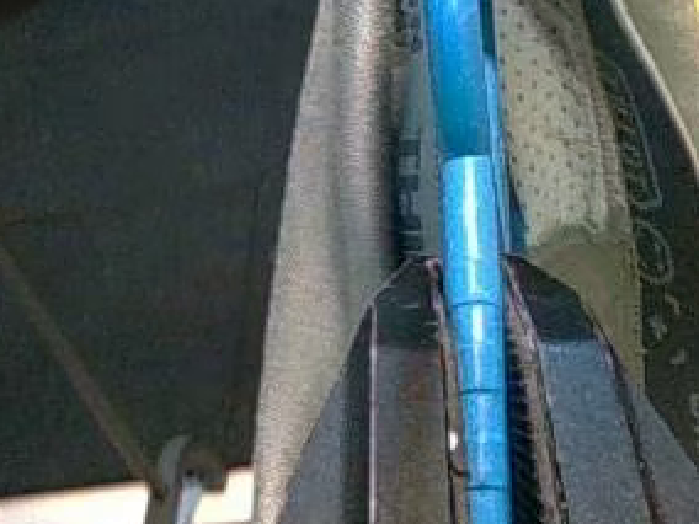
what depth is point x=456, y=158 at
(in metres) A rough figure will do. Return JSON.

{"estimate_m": 0.11}

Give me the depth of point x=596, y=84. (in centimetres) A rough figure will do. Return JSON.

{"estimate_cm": 15}

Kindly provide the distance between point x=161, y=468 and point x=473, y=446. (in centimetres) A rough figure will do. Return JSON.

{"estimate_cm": 92}

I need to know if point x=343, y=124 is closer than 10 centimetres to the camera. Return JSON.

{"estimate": false}

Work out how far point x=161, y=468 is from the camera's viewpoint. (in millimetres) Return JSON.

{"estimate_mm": 961}

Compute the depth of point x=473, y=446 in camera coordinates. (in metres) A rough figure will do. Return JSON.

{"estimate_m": 0.08}

